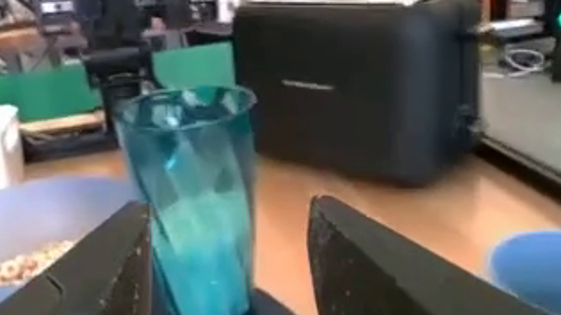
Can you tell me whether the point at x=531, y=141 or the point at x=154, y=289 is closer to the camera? The point at x=154, y=289 is closer to the camera.
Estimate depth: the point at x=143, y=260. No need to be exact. The depth is 9 centimetres.
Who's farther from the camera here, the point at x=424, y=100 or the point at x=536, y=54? The point at x=536, y=54 is deeper.
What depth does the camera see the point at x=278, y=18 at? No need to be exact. Estimated at 59 centimetres.
